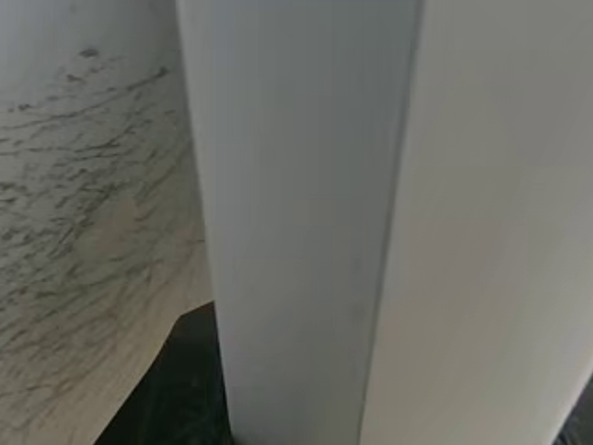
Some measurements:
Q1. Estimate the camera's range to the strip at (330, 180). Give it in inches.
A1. 1.9 in.

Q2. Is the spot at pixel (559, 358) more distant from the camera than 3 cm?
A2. Yes.

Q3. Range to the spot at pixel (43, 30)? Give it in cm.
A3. 6.9 cm.

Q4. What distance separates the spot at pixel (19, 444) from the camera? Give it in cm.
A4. 9.1 cm.

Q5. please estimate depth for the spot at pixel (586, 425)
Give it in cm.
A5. 6.4 cm.

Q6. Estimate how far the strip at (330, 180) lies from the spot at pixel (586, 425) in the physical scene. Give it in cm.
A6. 3.6 cm.

